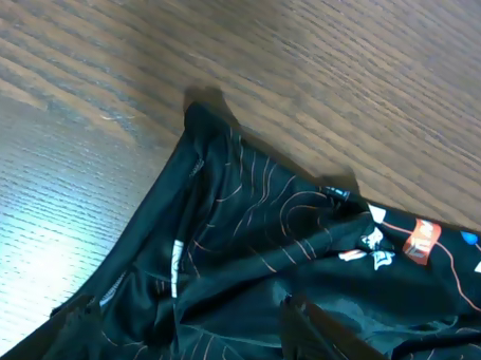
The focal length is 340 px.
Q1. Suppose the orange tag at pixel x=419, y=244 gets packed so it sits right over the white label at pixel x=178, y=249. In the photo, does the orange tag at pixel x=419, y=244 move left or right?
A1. Left

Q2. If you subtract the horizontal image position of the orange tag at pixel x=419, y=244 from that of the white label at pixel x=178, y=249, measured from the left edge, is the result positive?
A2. No

